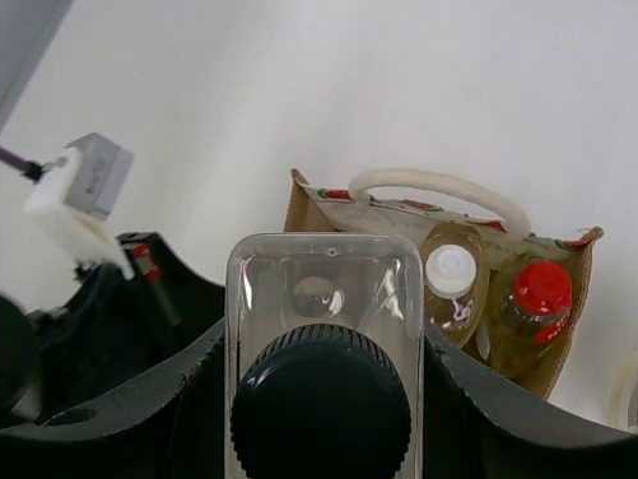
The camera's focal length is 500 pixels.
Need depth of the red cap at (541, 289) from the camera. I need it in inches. around 10.6 inches
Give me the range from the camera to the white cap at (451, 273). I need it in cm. around 29.8 centimetres
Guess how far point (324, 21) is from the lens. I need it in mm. around 609 millimetres
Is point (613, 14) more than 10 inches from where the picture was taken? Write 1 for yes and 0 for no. 1
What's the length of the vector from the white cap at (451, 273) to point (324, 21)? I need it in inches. around 16.9 inches
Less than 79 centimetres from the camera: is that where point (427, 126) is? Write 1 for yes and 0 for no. 1
